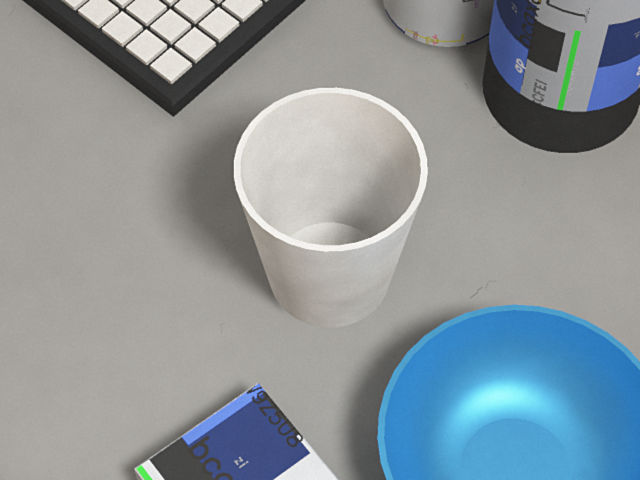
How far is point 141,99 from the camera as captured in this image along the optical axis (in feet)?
2.845

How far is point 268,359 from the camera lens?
0.788 metres

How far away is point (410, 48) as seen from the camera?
2.902 ft

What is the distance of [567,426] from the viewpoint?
0.764 meters

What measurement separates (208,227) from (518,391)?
18.5 centimetres

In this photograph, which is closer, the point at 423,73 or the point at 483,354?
the point at 483,354

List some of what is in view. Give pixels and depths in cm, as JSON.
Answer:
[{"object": "cup", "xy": [330, 197], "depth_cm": 80.7}]

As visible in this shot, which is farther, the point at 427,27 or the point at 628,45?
the point at 427,27

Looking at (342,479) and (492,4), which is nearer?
(342,479)

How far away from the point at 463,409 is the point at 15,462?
0.220 m

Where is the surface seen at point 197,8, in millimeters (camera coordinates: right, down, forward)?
(-69, -130, 877)

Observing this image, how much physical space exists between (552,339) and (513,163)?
124mm

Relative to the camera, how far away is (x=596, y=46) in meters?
0.766

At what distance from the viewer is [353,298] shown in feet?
2.502

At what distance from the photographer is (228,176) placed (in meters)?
0.842

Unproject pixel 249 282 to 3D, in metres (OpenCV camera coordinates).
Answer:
(-0.036, 0.022, 0.810)

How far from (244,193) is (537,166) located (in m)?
0.200

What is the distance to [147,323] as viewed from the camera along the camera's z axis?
31.42 inches
